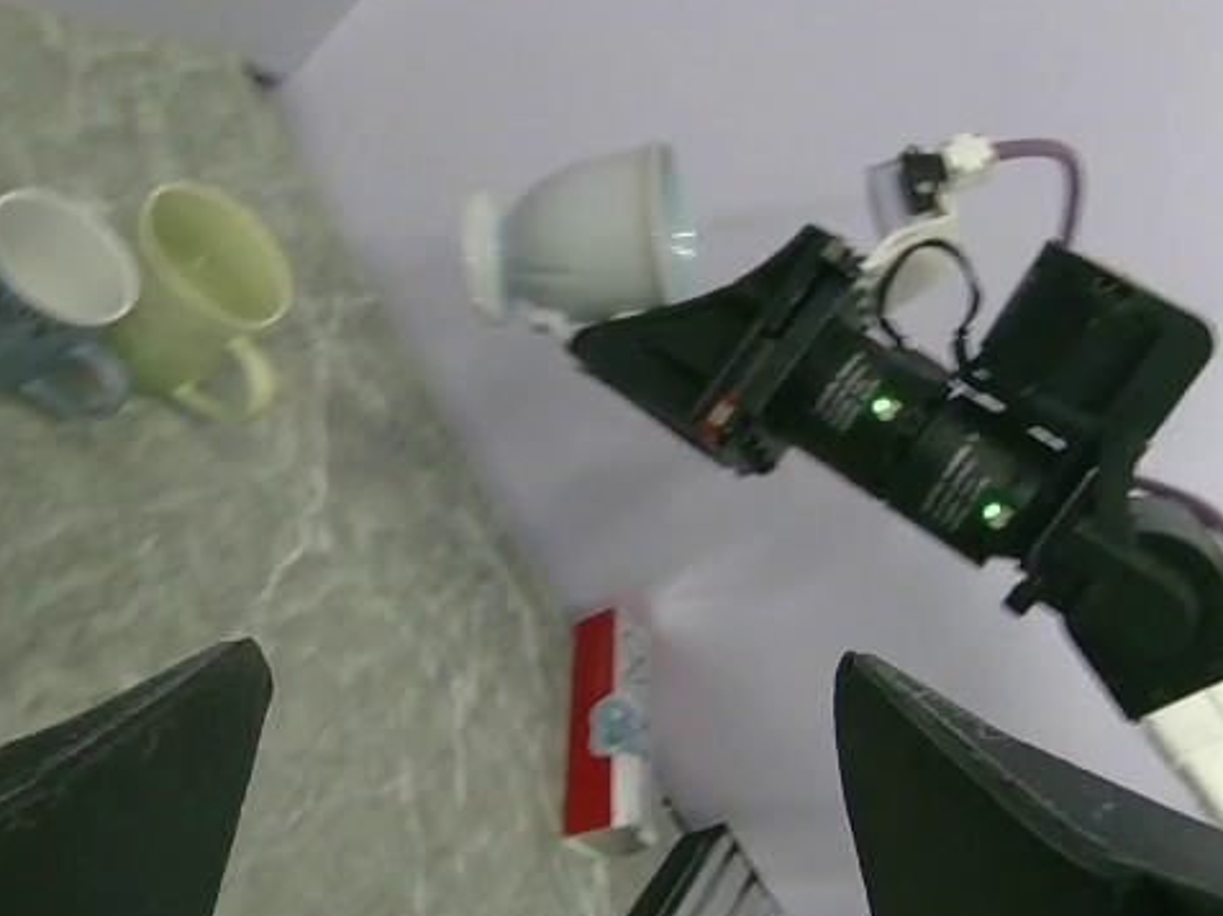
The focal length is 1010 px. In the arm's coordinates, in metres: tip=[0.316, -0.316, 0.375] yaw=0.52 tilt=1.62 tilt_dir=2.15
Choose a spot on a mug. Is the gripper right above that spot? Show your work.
Mug: at (585, 234)
Going straight down, the gripper lands: below the picture
Offset right in the picture ≈ 0.079 m
Offset up in the picture ≈ 0.319 m
Picture right, in the arm's axes = (cos(yaw), sin(yaw)) = (cos(0.52), sin(0.52)) = (0.868, 0.497)
Picture up, in the arm's axes = (-sin(yaw), cos(yaw)) = (-0.497, 0.868)
Move = offset right * picture right + offset up * picture up = 0.079 * (0.868, 0.497) + 0.319 * (-0.497, 0.868) = (-0.090, 0.316) m
New position = tip + move = (0.316, -0.316) + (-0.090, 0.316) = (0.226, 0.000) m
Length of the move = sqrt((-0.090)^2 + 0.316^2) = 0.329 m
Lined up (within 0.02 m)? 0.329 >= 0.02, so no
